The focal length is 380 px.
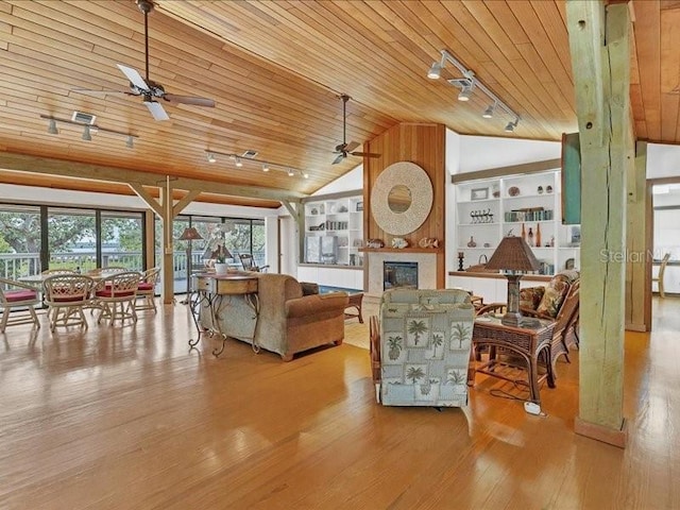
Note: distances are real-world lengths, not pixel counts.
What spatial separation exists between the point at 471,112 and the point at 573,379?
3832mm

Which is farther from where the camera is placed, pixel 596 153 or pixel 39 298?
pixel 39 298

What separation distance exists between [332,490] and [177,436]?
1.20m

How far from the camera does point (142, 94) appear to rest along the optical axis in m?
3.38

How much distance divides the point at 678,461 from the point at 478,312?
189 cm

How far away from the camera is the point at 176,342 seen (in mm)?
4957

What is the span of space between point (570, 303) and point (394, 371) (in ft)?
6.09

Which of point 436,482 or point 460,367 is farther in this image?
point 460,367

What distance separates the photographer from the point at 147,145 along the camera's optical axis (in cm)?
644

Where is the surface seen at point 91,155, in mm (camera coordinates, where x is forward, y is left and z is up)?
(6445, 4251, 1702)

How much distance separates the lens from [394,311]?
9.09 feet

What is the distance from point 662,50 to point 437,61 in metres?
1.81

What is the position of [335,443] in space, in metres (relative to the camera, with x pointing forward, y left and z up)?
(2.46, 0.03, -1.23)

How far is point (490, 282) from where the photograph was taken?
6594 millimetres

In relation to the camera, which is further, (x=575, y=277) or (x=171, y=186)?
(x=171, y=186)

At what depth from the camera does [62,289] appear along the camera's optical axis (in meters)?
5.36

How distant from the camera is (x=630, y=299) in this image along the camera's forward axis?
5.42m

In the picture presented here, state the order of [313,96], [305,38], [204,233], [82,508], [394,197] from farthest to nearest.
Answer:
[204,233], [394,197], [313,96], [305,38], [82,508]

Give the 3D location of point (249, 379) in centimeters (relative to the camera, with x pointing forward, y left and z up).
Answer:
(363, 88, -120)

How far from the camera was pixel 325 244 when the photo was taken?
32.8 feet

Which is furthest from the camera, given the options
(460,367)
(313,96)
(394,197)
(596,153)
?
(394,197)

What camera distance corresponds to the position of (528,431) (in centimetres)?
260

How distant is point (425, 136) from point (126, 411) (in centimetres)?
622
